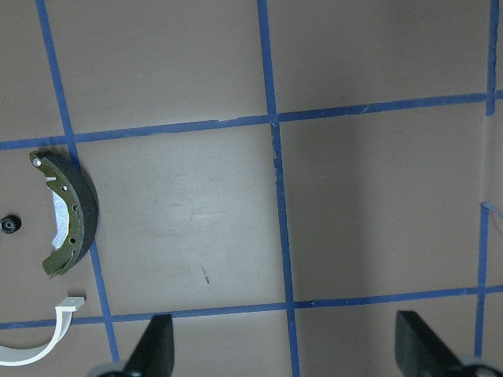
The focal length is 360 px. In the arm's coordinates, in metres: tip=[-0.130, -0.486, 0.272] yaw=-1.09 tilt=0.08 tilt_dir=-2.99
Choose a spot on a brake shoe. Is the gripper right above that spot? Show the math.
Brake shoe: pixel (66, 213)
Where the gripper would land: (271, 194)
Gap right in the picture ≈ -0.243 m
Gap up in the picture ≈ -0.016 m
Picture right, in the arm's axes = (cos(yaw), sin(yaw)) = (cos(-1.09), sin(-1.09)) = (0.462, -0.887)
Picture up, in the arm's axes = (-sin(yaw), cos(yaw)) = (0.887, 0.462)
Move = gap right · picture right + gap up · picture up = -0.243 · (0.462, -0.887) + (-0.016) · (0.887, 0.462) = (-0.126, 0.208) m
New position = tip + move = (-0.130, -0.486) + (-0.126, 0.208) = (-0.256, -0.278) m
Distance to move = √((-0.126)² + 0.208²) = 0.243 m
Lined up (within 0.02 m)? 0.243 ≥ 0.02, so no
